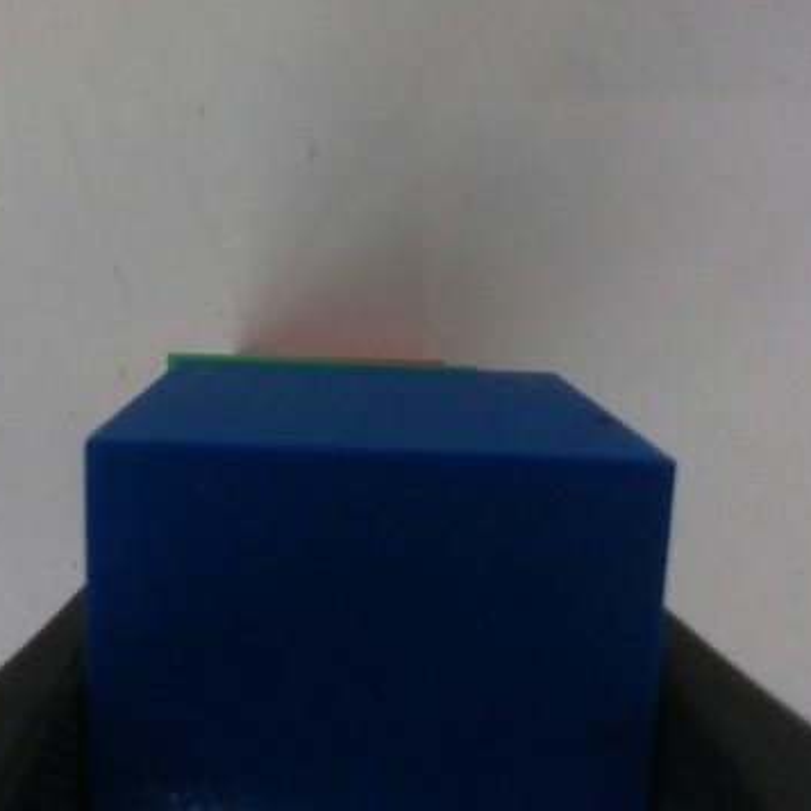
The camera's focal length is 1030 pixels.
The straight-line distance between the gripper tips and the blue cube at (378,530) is 1.8 cm.
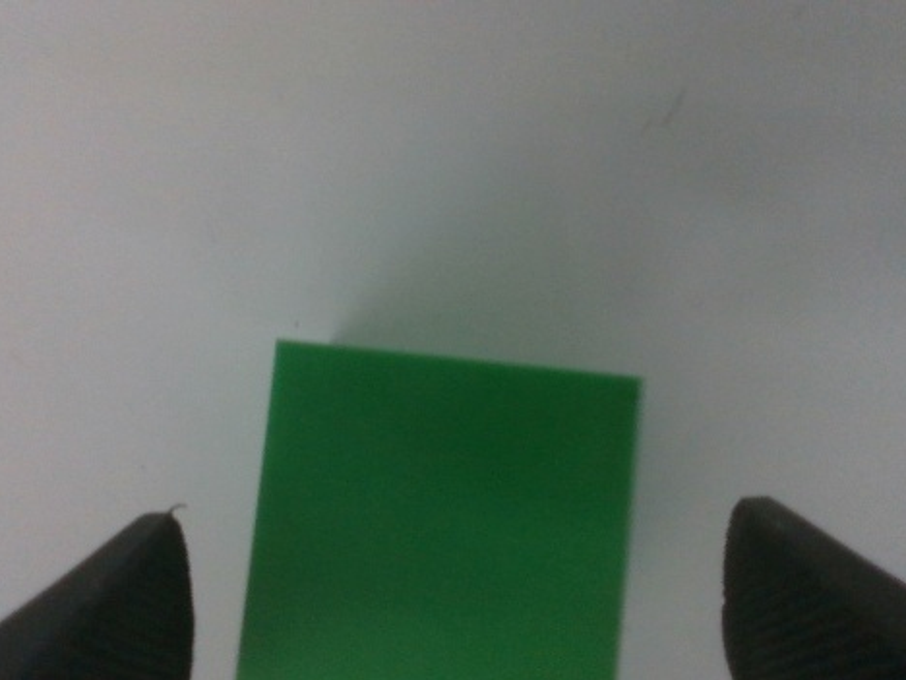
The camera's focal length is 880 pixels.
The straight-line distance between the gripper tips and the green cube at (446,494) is 1.8 cm.
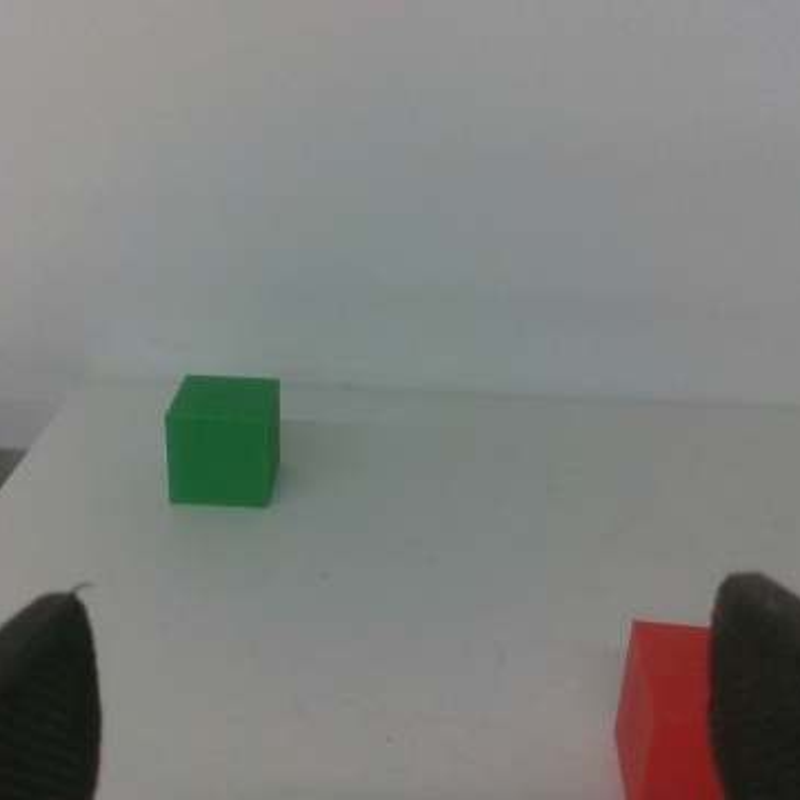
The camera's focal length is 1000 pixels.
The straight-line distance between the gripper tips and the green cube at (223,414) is 39.1 cm.
